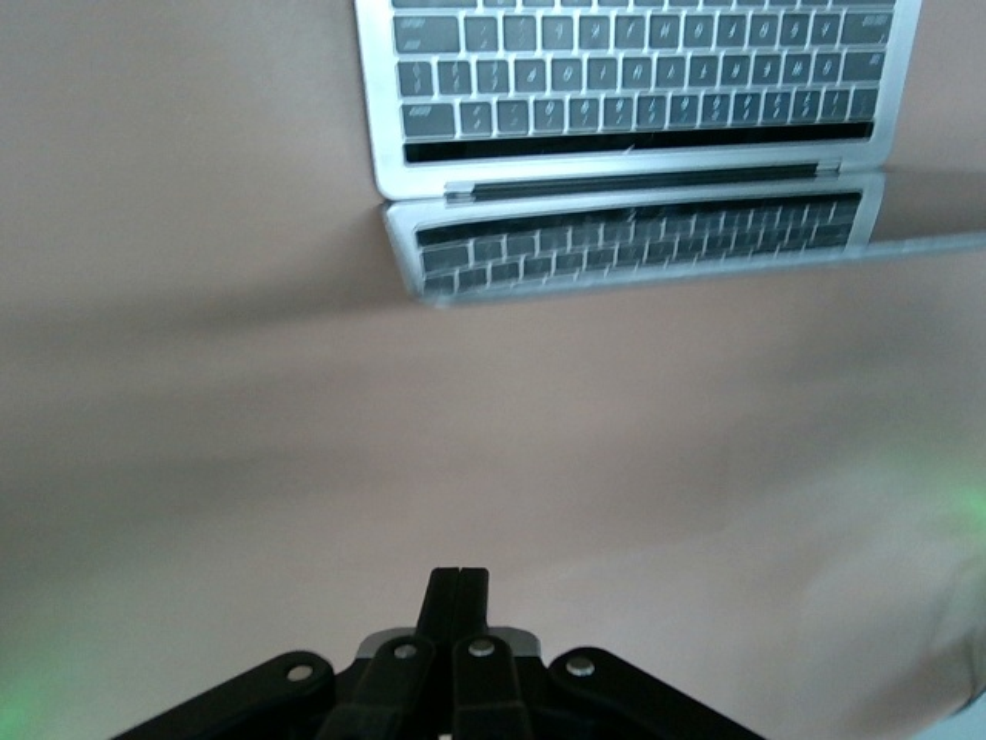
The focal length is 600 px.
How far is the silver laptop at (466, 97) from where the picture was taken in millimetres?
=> 289
